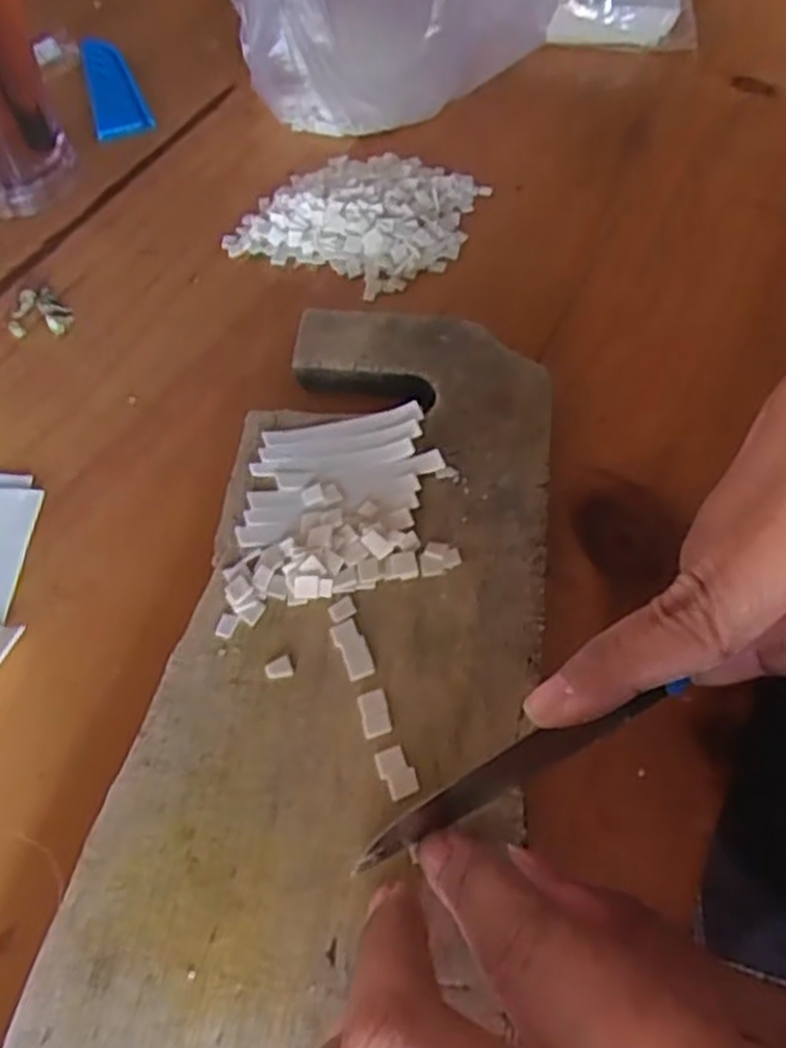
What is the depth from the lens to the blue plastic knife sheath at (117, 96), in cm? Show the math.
Opposite edges: (94, 37), (118, 139)
True size across the view ≈ 5.2 cm
Size in the image = √((118 - 94)² + (139 - 37)²) = 105 px
Focal length ≈ 830 px
Depth = focal length × true size / size in the image = 830 × 5.2 / 105 = 41.1 cm
